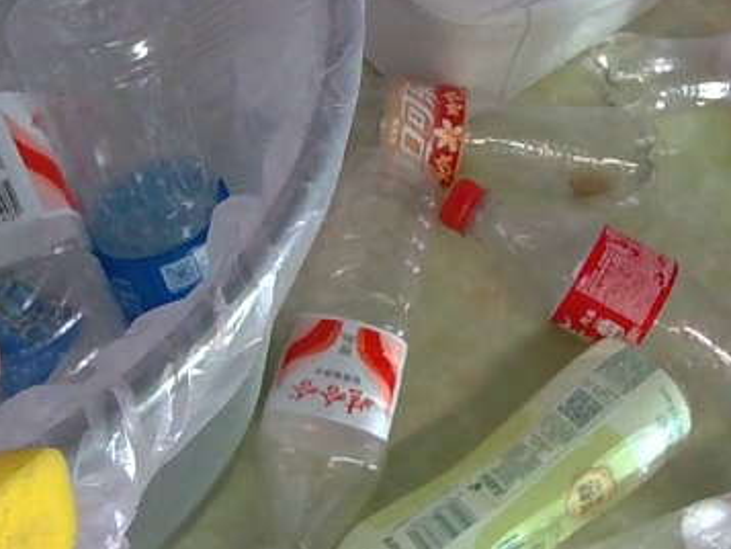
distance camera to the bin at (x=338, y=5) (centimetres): 19
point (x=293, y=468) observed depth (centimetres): 36
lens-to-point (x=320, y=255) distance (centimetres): 41
